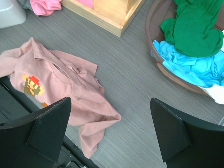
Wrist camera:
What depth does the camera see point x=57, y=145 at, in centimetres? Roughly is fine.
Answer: Roughly 11 cm.
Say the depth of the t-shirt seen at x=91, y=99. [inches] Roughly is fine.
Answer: Roughly 16 in.
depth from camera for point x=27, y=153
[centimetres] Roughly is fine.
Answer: Roughly 7 cm.
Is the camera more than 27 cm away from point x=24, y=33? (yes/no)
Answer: Yes.
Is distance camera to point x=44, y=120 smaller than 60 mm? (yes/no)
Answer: No.
